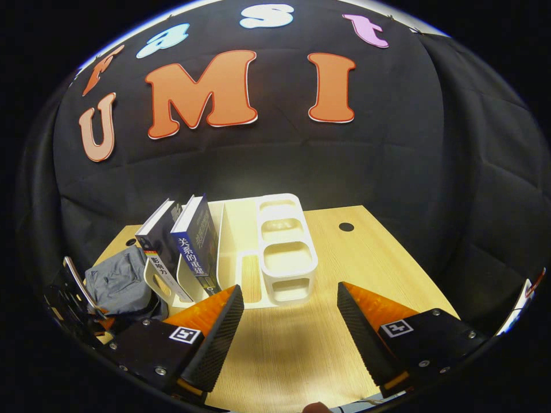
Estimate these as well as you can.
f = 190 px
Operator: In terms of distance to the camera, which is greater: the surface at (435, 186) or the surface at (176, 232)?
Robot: the surface at (435, 186)
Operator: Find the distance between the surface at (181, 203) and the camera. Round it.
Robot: 25 inches
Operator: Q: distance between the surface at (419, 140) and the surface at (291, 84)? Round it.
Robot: 22 inches
